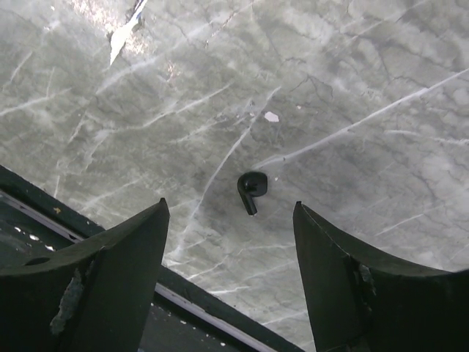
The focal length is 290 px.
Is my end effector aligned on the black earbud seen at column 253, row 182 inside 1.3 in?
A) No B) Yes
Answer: B)
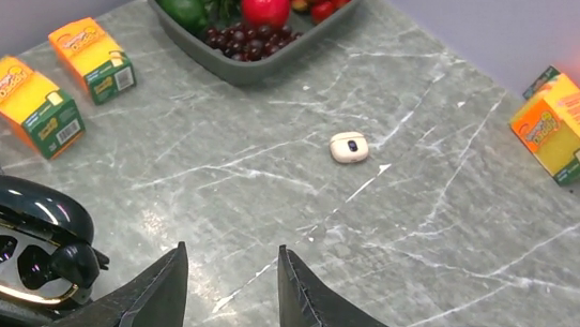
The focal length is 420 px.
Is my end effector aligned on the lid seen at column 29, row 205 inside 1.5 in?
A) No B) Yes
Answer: A)
